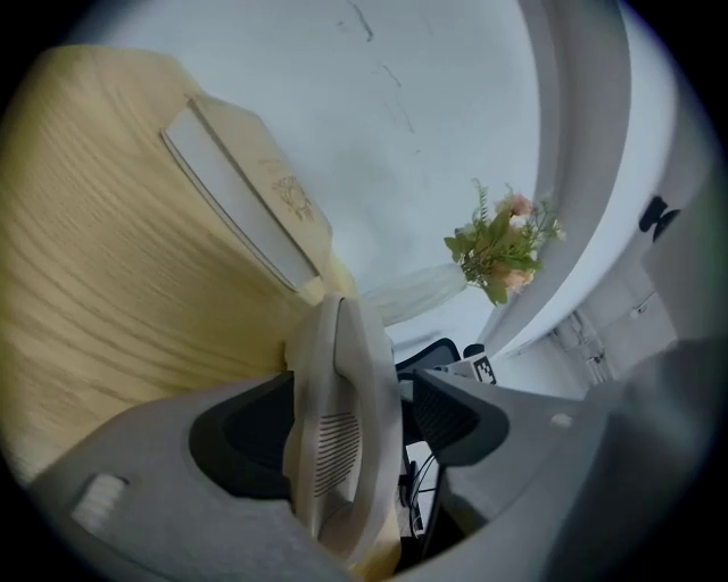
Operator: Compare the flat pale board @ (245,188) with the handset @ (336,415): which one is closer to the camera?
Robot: handset
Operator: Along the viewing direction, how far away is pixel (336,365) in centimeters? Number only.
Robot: 10.3
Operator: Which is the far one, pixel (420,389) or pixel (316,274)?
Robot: pixel (316,274)
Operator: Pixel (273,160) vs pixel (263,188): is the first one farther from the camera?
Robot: Yes.
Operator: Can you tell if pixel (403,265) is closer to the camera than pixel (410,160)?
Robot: No.
